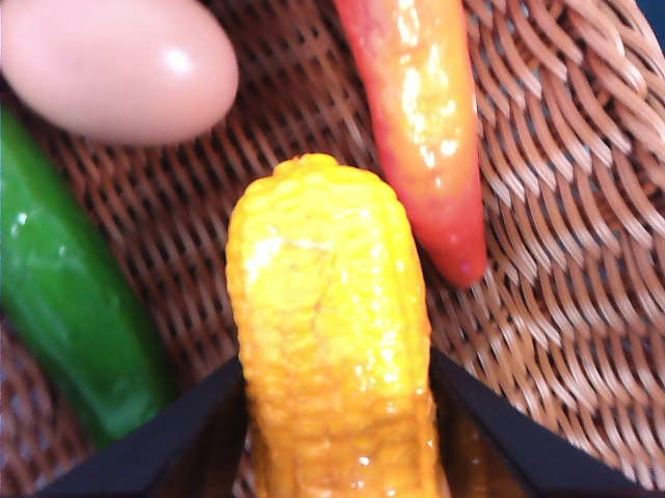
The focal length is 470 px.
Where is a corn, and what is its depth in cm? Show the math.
Pixel: (326, 333)
Opposite edges: (239, 345), (428, 318)
Size in pixels = √((428 - 239)² + (345 - 318)²) = 191 px
Actual size ≈ 3.9 cm
Depth = focal length · actual size / size in pixels = 470 · 3.9 / 191 = 9.6 cm
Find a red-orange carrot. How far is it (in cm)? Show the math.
Pixel: (421, 125)
Opposite edges: (379, 149), (478, 121)
Size in pixels = √((478 - 379)² + (149 - 121)²) = 103 px
Actual size ≈ 2.7 cm
Depth = focal length · actual size / size in pixels = 470 · 2.7 / 103 = 12.3 cm
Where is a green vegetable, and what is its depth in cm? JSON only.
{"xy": [62, 311], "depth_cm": 12.2}
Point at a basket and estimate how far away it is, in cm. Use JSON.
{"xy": [551, 260], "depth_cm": 13.0}
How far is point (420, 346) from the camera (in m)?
0.09
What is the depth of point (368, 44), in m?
0.11
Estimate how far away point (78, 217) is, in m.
0.13
